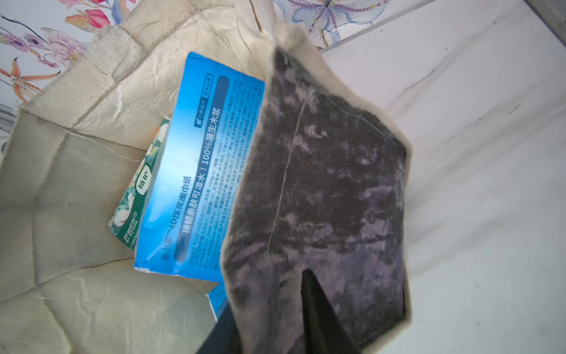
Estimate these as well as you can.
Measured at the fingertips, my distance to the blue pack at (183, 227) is 2.7 inches.
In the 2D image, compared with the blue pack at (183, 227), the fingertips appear lower.
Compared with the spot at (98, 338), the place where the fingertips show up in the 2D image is higher.
